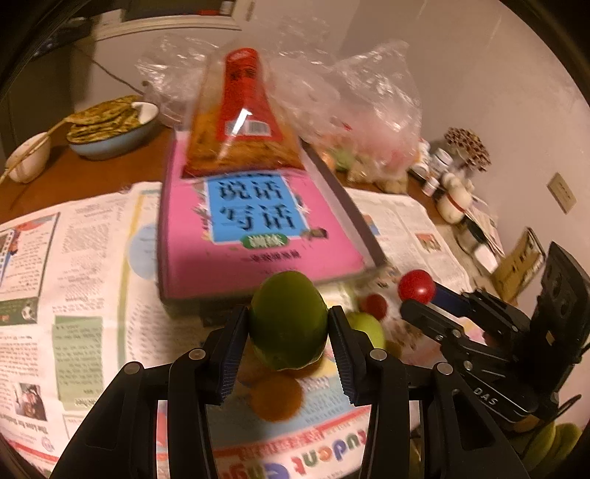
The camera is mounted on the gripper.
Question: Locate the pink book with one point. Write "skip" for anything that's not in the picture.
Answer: (254, 235)

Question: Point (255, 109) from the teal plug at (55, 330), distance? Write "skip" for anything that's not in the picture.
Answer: skip

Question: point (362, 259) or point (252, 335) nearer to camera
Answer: point (252, 335)

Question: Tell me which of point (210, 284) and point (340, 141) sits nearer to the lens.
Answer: point (210, 284)

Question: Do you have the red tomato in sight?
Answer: yes

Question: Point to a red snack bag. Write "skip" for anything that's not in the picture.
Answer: (243, 121)

